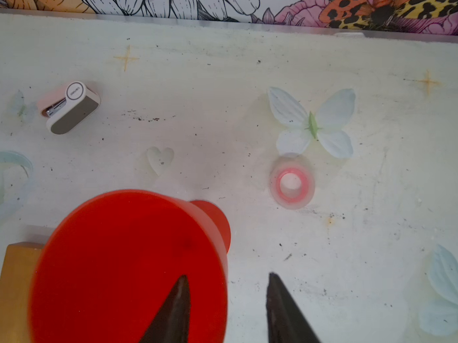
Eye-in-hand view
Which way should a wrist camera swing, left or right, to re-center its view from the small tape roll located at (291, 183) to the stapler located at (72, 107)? left
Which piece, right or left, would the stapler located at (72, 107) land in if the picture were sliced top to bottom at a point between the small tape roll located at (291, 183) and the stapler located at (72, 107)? left
